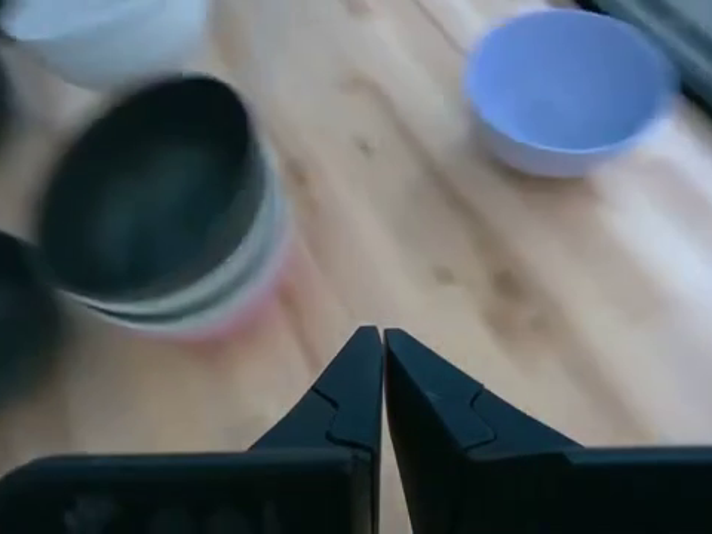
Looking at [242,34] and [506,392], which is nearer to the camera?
[506,392]

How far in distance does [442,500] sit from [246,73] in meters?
0.512

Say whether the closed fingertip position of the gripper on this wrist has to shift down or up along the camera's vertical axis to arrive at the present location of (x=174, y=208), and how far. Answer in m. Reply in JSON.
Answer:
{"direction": "up", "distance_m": 0.060}

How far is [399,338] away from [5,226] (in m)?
0.485

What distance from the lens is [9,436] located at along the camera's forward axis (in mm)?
355

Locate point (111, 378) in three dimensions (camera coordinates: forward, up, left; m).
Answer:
(0.368, -0.087, 0.189)

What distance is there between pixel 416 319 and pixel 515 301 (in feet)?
0.254

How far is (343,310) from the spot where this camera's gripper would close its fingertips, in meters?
0.271

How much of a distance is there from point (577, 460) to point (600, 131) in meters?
0.429

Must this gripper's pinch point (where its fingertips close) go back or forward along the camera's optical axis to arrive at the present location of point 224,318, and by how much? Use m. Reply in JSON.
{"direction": "forward", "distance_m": 0.195}

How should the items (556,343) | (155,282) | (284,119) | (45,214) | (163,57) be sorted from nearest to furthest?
(155,282)
(45,214)
(556,343)
(163,57)
(284,119)

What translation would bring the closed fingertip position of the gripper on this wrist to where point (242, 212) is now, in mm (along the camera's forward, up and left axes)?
(152, 48, 71)

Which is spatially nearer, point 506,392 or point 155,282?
point 155,282

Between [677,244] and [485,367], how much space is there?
186 millimetres

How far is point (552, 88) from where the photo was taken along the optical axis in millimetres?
433

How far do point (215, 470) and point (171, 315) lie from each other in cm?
26.8

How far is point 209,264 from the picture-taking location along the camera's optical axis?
265 mm

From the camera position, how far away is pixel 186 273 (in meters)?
0.261

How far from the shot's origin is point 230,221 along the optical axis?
0.258 meters

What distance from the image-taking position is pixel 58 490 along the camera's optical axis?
0.034 meters

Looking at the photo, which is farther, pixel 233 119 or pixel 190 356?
pixel 190 356

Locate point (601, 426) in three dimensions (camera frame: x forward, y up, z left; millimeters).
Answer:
(329, -108, -167)

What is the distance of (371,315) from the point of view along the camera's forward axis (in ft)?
1.235

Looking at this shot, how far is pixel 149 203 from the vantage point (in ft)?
1.120

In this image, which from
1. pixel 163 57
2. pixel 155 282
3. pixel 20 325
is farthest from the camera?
pixel 163 57

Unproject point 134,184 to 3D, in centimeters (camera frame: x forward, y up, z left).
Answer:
(33.6, 5.8, 15.6)

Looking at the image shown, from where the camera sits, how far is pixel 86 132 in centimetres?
31.0
